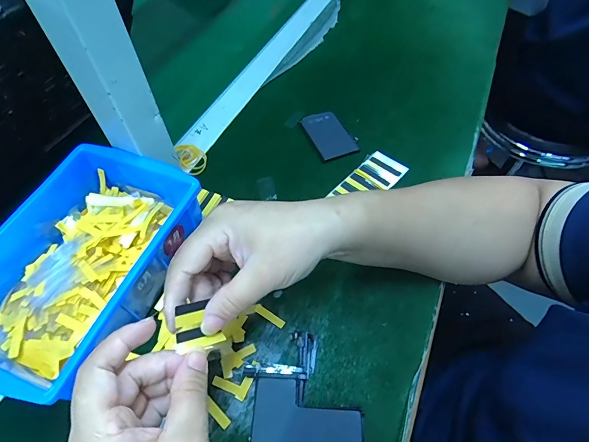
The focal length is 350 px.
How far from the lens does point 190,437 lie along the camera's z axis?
16.8 centimetres

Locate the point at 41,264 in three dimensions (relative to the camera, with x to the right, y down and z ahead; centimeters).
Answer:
(-23.1, 4.0, 31.8)

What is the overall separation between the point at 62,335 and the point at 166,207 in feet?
0.465

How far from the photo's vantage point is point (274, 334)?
30.0 centimetres

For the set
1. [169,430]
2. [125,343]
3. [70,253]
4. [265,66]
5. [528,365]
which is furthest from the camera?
[265,66]

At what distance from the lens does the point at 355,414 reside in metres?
0.246

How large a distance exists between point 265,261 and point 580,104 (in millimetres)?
872

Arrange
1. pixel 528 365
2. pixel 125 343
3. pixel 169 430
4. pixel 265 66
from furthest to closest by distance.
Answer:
1. pixel 265 66
2. pixel 528 365
3. pixel 125 343
4. pixel 169 430

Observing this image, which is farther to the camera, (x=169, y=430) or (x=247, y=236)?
(x=247, y=236)

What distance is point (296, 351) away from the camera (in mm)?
289

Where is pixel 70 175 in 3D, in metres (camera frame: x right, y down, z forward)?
(-0.219, -0.044, 0.340)

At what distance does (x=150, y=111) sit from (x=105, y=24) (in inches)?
3.17

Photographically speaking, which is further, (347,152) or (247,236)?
(347,152)

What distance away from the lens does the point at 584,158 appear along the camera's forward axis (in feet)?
2.701

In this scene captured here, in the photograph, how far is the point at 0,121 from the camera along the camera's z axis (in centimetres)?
31.6

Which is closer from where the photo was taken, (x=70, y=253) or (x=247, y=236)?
(x=247, y=236)

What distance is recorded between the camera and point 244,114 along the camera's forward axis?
46.9 cm

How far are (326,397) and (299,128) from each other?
0.310m

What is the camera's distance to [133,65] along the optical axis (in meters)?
0.287

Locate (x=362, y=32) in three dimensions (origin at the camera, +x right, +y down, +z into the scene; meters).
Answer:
(0.114, -0.314, 0.580)

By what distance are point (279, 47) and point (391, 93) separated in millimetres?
195

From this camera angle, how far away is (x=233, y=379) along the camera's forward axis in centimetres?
27.8

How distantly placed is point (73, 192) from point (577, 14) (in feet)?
2.915
